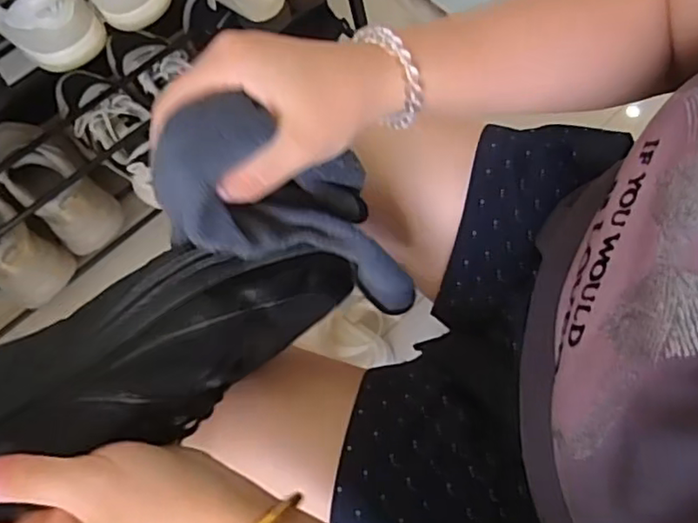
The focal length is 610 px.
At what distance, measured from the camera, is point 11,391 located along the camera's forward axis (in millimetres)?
311

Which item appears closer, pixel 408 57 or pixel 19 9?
pixel 408 57

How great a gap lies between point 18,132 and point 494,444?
0.829 meters

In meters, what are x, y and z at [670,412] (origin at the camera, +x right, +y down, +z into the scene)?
(0.103, 0.048, 0.192)

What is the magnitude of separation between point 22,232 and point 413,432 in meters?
0.658

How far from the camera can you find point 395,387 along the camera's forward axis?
422 mm

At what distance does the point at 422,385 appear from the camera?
0.426m

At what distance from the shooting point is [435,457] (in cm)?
38.8

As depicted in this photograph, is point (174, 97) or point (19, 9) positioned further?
point (19, 9)

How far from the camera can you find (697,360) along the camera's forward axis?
193mm

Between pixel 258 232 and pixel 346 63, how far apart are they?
9.2 cm

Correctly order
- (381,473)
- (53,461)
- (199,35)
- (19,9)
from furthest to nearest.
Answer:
1. (199,35)
2. (19,9)
3. (381,473)
4. (53,461)

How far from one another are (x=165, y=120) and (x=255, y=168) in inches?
1.69

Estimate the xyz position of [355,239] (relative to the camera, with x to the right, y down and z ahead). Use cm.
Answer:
(0.4, -1.3, 34.6)

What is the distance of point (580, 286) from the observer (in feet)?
0.841

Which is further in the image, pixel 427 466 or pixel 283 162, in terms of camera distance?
pixel 427 466

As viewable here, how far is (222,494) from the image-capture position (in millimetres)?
302

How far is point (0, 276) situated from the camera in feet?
2.749

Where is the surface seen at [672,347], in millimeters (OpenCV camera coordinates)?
(109, 29, 200)

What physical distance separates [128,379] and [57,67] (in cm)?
46.7

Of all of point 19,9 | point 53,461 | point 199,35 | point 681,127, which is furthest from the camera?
point 199,35

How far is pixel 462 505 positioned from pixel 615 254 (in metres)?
0.202

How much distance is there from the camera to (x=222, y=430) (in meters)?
0.388
